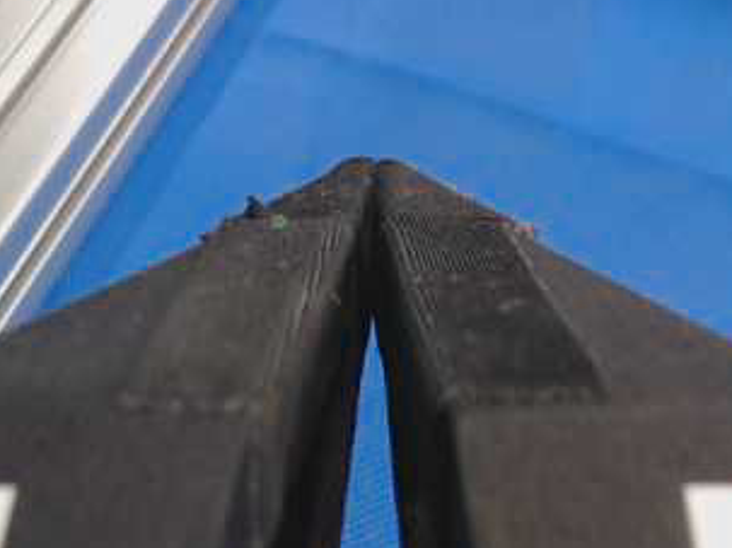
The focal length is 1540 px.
The camera is separated from the spot at [51, 117] by 26.6 cm.
Along the camera's viewing axis, the spot at [523, 47] is 31.7 cm out.
In camera coordinates, the spot at [271, 307] has a depth of 9.3 cm.
